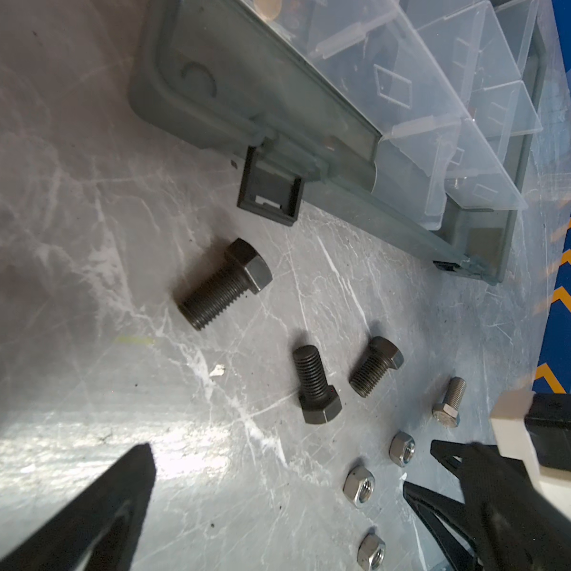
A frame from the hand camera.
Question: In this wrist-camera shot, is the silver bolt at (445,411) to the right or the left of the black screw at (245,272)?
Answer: right

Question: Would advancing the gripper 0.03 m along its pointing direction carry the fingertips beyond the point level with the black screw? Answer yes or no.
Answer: no

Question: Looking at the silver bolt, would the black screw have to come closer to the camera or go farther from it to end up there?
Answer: farther

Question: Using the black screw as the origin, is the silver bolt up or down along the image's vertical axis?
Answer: down

